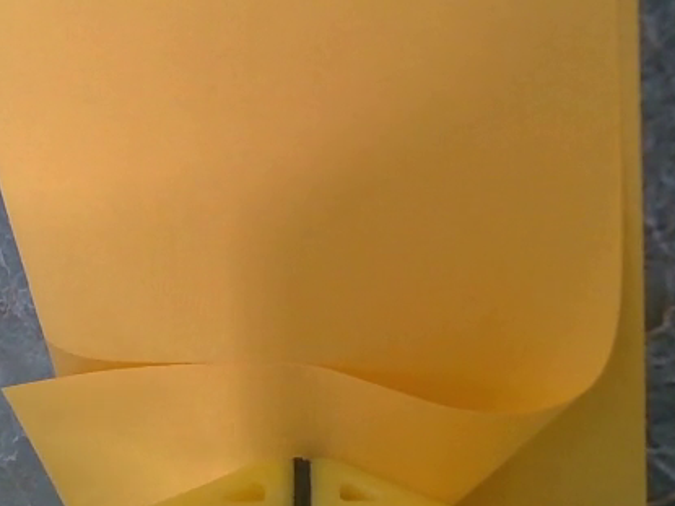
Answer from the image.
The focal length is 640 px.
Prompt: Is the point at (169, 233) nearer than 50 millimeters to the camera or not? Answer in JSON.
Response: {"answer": false}

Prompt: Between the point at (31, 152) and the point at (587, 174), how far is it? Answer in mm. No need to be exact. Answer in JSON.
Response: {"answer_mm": 83}

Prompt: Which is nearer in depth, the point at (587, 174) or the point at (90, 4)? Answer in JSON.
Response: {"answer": "point at (587, 174)"}

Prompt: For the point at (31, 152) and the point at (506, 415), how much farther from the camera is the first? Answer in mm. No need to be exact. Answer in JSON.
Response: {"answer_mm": 24}

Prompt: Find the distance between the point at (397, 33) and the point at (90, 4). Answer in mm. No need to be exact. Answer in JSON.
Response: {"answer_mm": 45}

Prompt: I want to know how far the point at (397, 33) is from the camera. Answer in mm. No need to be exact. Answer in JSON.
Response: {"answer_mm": 67}

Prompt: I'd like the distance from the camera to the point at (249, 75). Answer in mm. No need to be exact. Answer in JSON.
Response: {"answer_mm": 76}

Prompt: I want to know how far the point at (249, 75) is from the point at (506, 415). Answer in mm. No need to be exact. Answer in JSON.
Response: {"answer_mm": 50}

